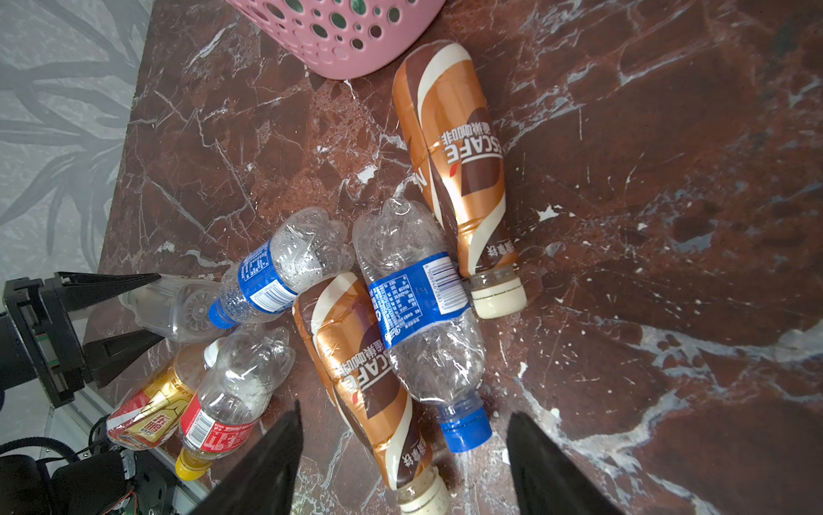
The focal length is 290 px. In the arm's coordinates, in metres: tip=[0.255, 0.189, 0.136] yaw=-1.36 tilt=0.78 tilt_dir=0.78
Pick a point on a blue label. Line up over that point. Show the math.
Blue label: pixel (418, 297)
Spot straight below the gripper: (474, 369)
Error right in the picture ≈ -0.029 m
Error up in the picture ≈ 0.043 m
Picture right, in the arm's axes = (cos(yaw), sin(yaw)) = (cos(-1.36), sin(-1.36)) = (0.209, -0.978)
Picture up, in the arm's axes = (-sin(yaw), cos(yaw)) = (0.978, 0.209)
Move = error right × picture right + error up × picture up = -0.029 × (0.209, -0.978) + 0.043 × (0.978, 0.209) = (0.036, 0.037) m
Target = tip + move = (0.255, 0.189) + (0.036, 0.037) = (0.291, 0.226) m
Distance to move = √(0.036² + 0.037²) = 0.052 m
Lined up already (within 0.02 m)? 0.052 ≥ 0.02, so no
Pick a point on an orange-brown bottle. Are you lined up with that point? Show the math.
Orange-brown bottle: pixel (452, 142)
Spot straight below the gripper: (474, 369)
Error right in the picture ≈ 0.002 m
Error up in the picture ≈ 0.126 m
Picture right, in the arm's axes = (cos(yaw), sin(yaw)) = (cos(-1.36), sin(-1.36)) = (0.209, -0.978)
Picture up, in the arm's axes = (-sin(yaw), cos(yaw)) = (0.978, 0.209)
Move = error right × picture right + error up × picture up = 0.002 × (0.209, -0.978) + 0.126 × (0.978, 0.209) = (0.124, 0.024) m
Target = tip + move = (0.255, 0.189) + (0.124, 0.024) = (0.379, 0.213) m
Distance to move = √(0.124² + 0.024²) = 0.126 m
Lined up (within 0.02 m)? 0.126 ≥ 0.02, so no
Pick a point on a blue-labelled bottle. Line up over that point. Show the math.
Blue-labelled bottle: pixel (430, 329)
Spot straight below the gripper: (474, 369)
Error right in the picture ≈ -0.026 m
Error up in the picture ≈ 0.023 m
Picture right, in the arm's axes = (cos(yaw), sin(yaw)) = (cos(-1.36), sin(-1.36)) = (0.209, -0.978)
Picture up, in the arm's axes = (-sin(yaw), cos(yaw)) = (0.978, 0.209)
Move = error right × picture right + error up × picture up = -0.026 × (0.209, -0.978) + 0.023 × (0.978, 0.209) = (0.017, 0.030) m
Target = tip + move = (0.255, 0.189) + (0.017, 0.030) = (0.272, 0.219) m
Distance to move = √(0.017² + 0.030²) = 0.034 m
Lined up already (within 0.02 m)? 0.034 ≥ 0.02, so no
